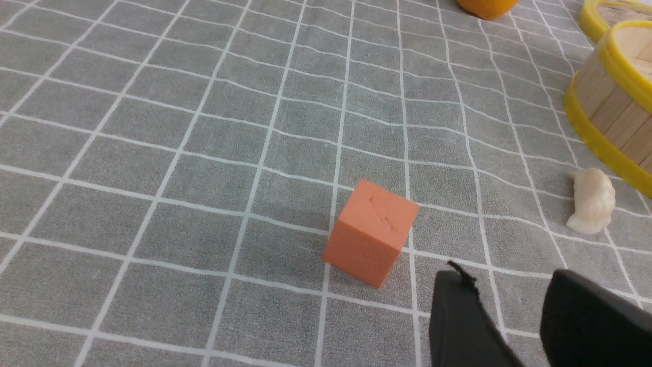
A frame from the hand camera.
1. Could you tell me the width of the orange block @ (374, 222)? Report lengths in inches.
1.3 in
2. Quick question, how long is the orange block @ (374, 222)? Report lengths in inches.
1.8 in
